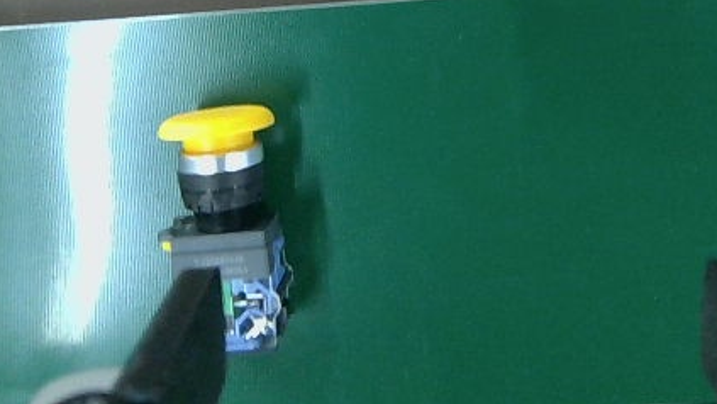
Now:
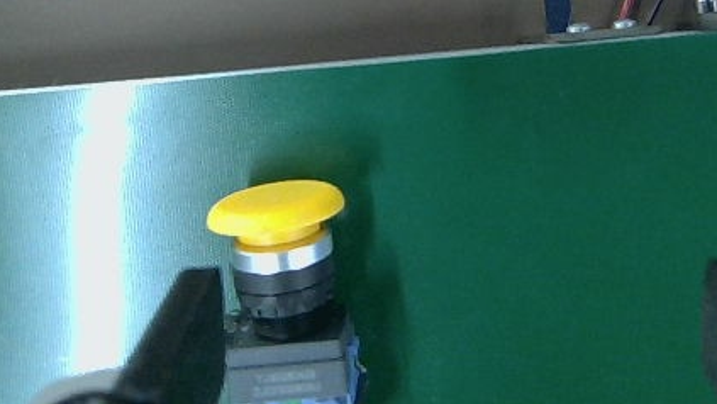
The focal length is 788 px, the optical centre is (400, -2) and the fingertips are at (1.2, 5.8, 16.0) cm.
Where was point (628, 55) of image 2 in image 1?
[586, 0]
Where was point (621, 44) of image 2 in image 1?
out of view
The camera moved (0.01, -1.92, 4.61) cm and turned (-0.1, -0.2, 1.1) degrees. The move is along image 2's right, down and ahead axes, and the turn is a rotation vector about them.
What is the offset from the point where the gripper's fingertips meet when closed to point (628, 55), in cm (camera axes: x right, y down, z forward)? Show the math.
Match in image 1: (586, 0)
Lens distortion: small
Corrected for the turn = (586, 0) rotated by (0.1, 0.2, -1.1) degrees = (589, -5)
Parallax in y = -5 - 55 = -60 px
Pixels from centre = -5 - (-2) = -3 px
Depth = (focal length * move down - pixels from centre * move ahead) / parallax = (788 * (-1.92) - (-3) * 4.61) / (-60) = (-1512.96 - (-13.83)) / (-60) = -1499.13 / (-60) = 25.0 cm
Right of the camera = (x - centre x) * depth / focal length = (628 - 400) * 25.0 / 788 = 7.2 cm
Down from the camera = (y - centre y) * depth / focal length = (55 - (-2)) * 25.0 / 788 = 1.8 cm
Offset = (right, down, depth) - fingertips = (7.2, 1.8, 25.0) - (1.2, 5.8, 16.0) = (6.0, -4.0, 9.0) cm
If I closed now, would that point be between the fingertips? no
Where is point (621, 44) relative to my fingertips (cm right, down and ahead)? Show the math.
Match in image 1: out of view, so can't triangulate
Depth: about 24.5 cm
Right of the camera = (x - centre x) * depth / focal length = (621 - 400) * 24.5 / 788 = 6.9 cm
Down from the camera = (y - centre y) * depth / focal length = (44 - (-2)) * 24.5 / 788 = 1.4 cm
Offset = (right, down, depth) - fingertips = (6.9, 1.4, 24.5) - (1.2, 5.8, 16.0) = (5.7, -4.4, 8.5) cm
If I closed now, would that point be between the fingertips? no
